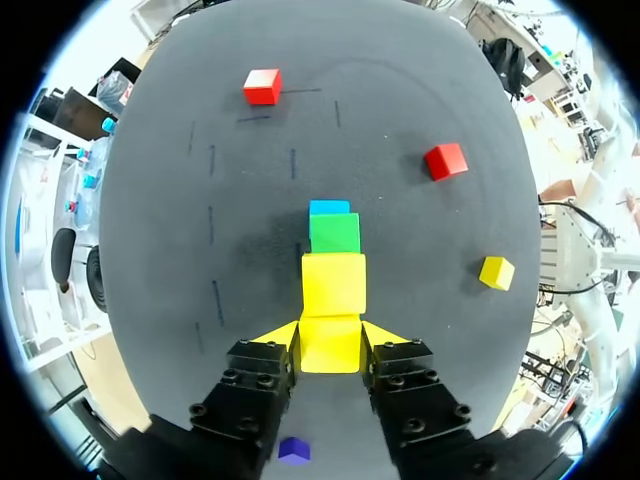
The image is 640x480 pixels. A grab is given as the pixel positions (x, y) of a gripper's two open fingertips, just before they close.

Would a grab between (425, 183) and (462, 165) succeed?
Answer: Yes

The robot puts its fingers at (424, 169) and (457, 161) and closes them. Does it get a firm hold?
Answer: Yes

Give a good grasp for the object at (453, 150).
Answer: [[438, 136], [440, 198]]

